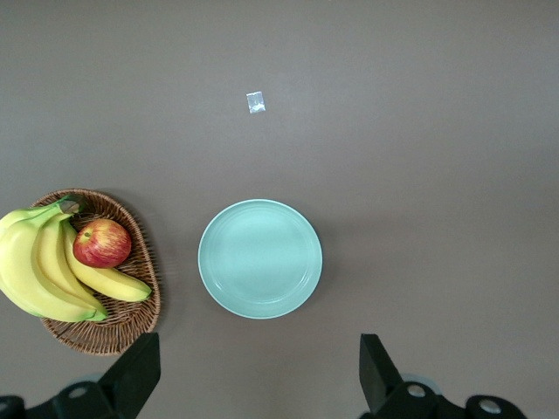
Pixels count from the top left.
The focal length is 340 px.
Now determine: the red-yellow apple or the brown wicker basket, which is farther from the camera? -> the brown wicker basket
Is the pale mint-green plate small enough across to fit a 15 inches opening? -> yes
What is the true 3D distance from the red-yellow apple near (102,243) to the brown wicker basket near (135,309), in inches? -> approx 5.7 inches
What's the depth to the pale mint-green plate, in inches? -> That's 22.0 inches.
